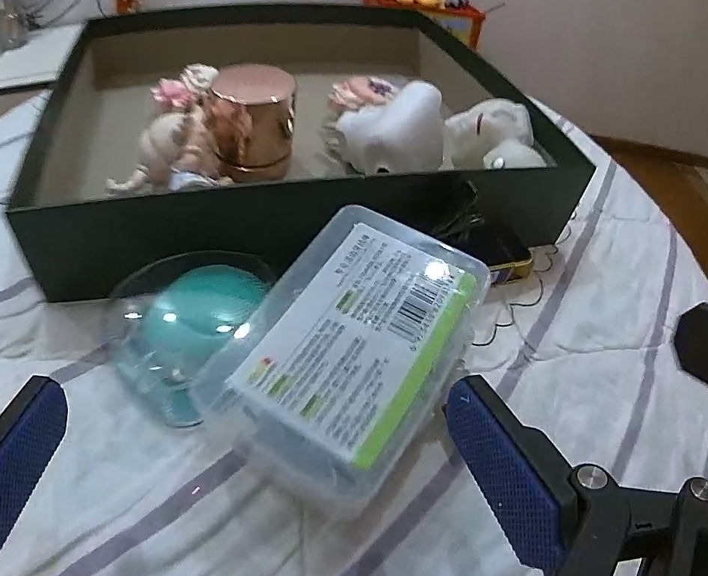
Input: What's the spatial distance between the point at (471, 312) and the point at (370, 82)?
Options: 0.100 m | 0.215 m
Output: 0.215 m
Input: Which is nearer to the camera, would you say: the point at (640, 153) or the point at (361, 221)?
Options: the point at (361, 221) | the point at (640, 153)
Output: the point at (361, 221)
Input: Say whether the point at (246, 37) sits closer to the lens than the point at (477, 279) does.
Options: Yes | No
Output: No
